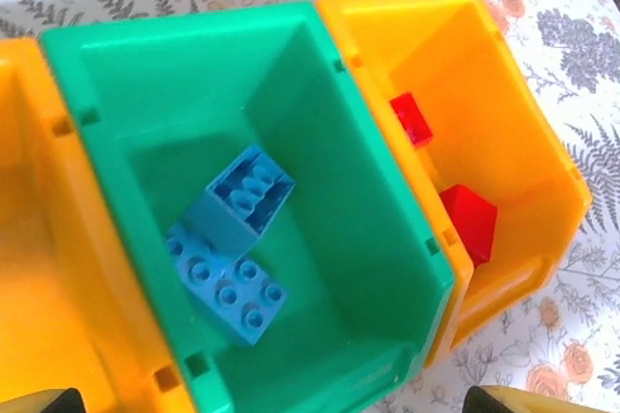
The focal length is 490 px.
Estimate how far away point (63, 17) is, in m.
0.26
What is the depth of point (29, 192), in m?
0.22
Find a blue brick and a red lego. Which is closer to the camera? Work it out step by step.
Blue brick: at (236, 289), depth ≈ 22.7 cm
Red lego: at (471, 214), depth ≈ 28.6 cm
Comparison: 22.7 < 28.6
Closer: blue brick
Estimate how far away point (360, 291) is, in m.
0.24
